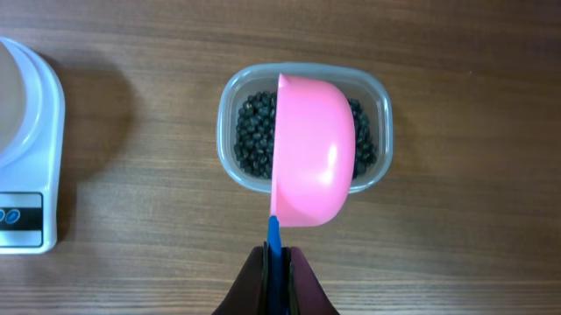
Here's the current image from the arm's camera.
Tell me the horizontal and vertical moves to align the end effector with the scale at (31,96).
235 mm to the left and 12 mm up.
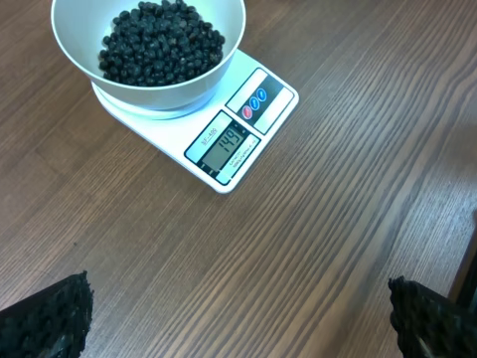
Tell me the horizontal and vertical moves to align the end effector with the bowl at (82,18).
158 mm to the left and 77 mm up.
